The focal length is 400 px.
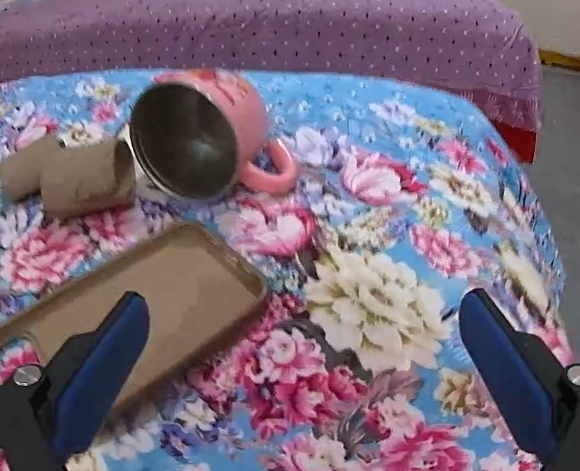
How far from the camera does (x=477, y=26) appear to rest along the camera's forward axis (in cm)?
73.5

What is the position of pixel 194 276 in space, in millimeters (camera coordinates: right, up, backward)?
(-48, -21, -196)

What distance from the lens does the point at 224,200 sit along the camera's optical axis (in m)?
0.241

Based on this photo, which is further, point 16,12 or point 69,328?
point 16,12

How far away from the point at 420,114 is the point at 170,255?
0.720 feet

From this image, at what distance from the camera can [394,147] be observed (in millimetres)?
269

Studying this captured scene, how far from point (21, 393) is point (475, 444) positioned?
0.495ft

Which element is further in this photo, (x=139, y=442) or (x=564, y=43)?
(x=564, y=43)

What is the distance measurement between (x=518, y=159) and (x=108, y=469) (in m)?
1.060

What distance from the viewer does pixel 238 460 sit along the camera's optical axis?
5.33 inches

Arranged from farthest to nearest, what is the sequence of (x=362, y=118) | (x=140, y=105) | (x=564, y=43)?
1. (x=564, y=43)
2. (x=362, y=118)
3. (x=140, y=105)

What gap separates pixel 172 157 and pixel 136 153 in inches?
0.97

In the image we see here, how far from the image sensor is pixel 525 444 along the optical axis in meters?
0.068

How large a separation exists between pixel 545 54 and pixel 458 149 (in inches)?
93.72

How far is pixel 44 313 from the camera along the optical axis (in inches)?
6.93

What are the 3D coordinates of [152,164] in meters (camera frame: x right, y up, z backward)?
(-0.090, 0.044, -0.248)

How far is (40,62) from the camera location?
897 millimetres

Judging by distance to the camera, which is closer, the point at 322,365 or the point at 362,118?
the point at 322,365

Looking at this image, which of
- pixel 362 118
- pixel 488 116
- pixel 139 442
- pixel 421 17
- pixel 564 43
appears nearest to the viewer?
pixel 139 442

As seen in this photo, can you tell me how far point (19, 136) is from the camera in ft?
1.005

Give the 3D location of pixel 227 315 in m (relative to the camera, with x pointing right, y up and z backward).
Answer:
(-0.028, -0.037, -0.178)

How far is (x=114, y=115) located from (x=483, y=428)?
0.347 m

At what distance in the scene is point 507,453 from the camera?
0.124 metres
